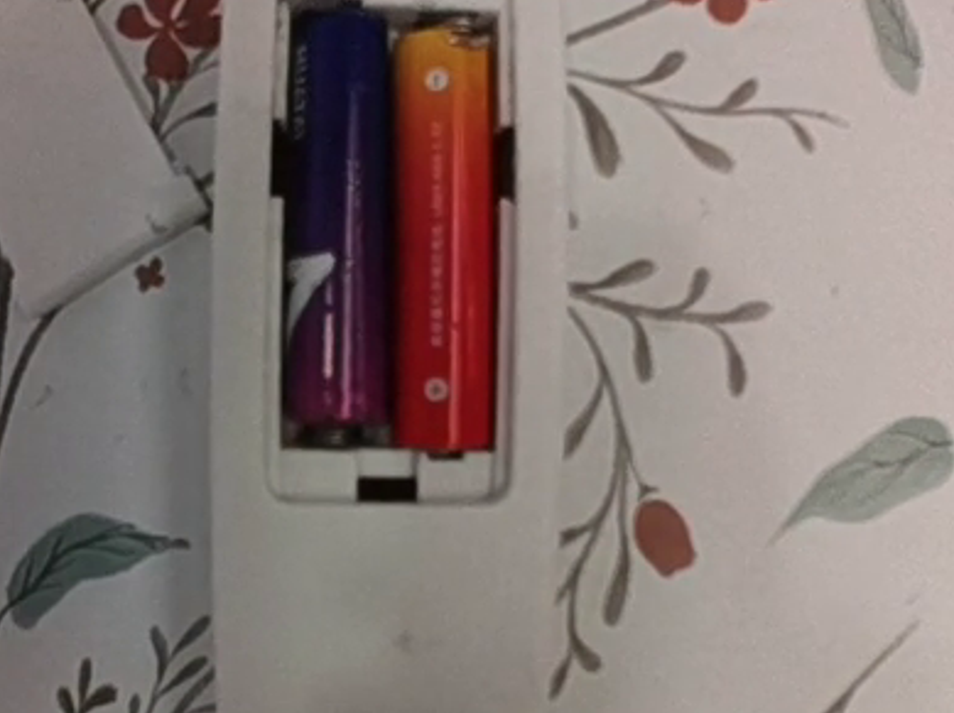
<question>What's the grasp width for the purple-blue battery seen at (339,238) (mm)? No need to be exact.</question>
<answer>10mm</answer>
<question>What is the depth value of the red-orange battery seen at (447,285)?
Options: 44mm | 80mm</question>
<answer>80mm</answer>
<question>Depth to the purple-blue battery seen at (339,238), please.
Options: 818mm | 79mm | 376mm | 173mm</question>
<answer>79mm</answer>
